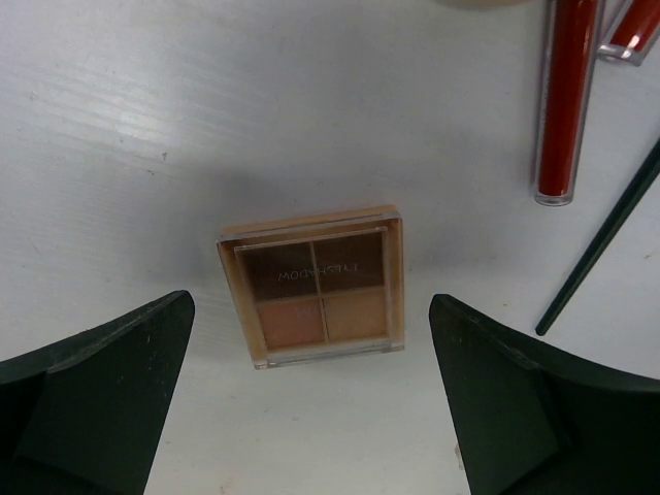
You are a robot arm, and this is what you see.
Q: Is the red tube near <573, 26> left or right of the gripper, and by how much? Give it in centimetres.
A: About 7.7 cm right, I think.
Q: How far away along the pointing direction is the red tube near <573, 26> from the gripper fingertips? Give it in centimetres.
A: It's 4.3 cm.
